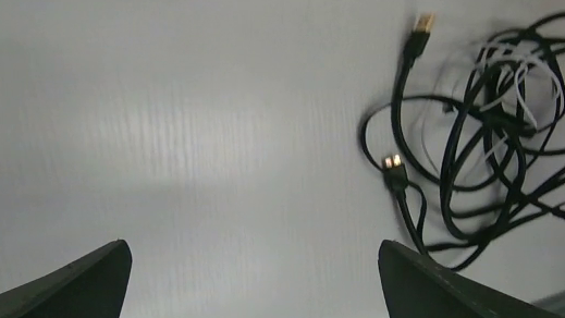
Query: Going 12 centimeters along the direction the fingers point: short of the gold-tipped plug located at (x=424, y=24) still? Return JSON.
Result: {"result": true}
